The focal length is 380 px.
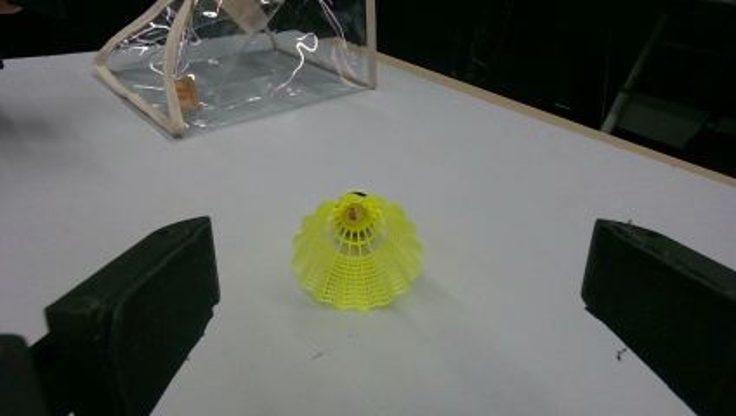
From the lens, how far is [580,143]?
394 mm

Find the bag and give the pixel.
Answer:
[235,61]

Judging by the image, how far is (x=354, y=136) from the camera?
0.362 m

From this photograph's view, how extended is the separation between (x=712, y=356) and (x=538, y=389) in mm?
128

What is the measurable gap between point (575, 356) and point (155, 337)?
0.646 ft

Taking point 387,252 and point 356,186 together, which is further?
point 356,186

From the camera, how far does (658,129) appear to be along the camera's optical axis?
4.489 ft

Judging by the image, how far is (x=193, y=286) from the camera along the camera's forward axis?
0.075 meters

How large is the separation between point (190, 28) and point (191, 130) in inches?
4.60

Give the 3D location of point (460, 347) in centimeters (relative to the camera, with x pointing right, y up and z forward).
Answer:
(4.7, -7.0, 18.8)

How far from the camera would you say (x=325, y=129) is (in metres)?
0.370

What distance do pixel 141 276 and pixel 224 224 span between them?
194 mm

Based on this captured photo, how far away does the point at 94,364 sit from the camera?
5.3cm

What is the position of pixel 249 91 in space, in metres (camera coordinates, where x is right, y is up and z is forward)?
(-0.134, 0.132, 0.426)

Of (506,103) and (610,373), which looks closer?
(610,373)

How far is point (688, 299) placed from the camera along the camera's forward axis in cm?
6.6

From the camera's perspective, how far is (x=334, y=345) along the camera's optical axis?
0.598 feet

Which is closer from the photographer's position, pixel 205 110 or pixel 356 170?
pixel 356 170
